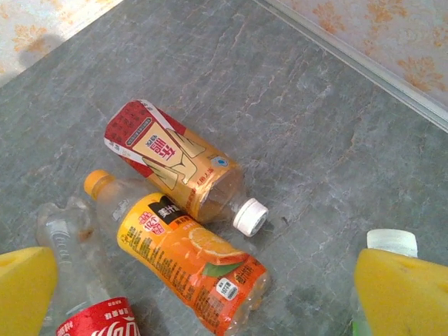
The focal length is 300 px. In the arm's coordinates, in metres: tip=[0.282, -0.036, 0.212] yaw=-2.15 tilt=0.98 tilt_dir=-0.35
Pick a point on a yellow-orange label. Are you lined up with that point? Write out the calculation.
Yellow-orange label: at (187, 262)
Where the gripper would land if lowered straight down: (277, 291)
Error right in the image ≈ -0.060 m
Error up in the image ≈ 0.018 m
Image right, in the arm's axes = (cos(yaw), sin(yaw)) = (cos(-2.15), sin(-2.15)) = (-0.547, -0.837)
Image up, in the arm's axes = (-sin(yaw), cos(yaw)) = (0.837, -0.547)
Move = error right × image right + error up × image up = -0.060 × (-0.547, -0.837) + 0.018 × (0.837, -0.547) = (0.048, 0.040) m
Goal = tip + move = (0.282, -0.036) + (0.048, 0.040) = (0.330, 0.004) m
Length of the move = √(0.048² + 0.040²) = 0.062 m
Lined up (within 0.02 m)? 0.062 ≥ 0.02, so no
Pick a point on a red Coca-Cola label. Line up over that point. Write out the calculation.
Red Coca-Cola label: at (102, 322)
Where the gripper would land if lowered straight down: (277, 291)
Error right in the image ≈ -0.132 m
Error up in the image ≈ -0.024 m
Image right, in the arm's axes = (cos(yaw), sin(yaw)) = (cos(-2.15), sin(-2.15)) = (-0.547, -0.837)
Image up, in the arm's axes = (-sin(yaw), cos(yaw)) = (0.837, -0.547)
Move = error right × image right + error up × image up = -0.132 × (-0.547, -0.837) + (-0.024) × (0.837, -0.547) = (0.052, 0.124) m
Goal = tip + move = (0.282, -0.036) + (0.052, 0.124) = (0.334, 0.088) m
Length of the move = √(0.052² + 0.124²) = 0.134 m
Lined up before the move (within 0.02 m)? 0.134 ≥ 0.02, so no
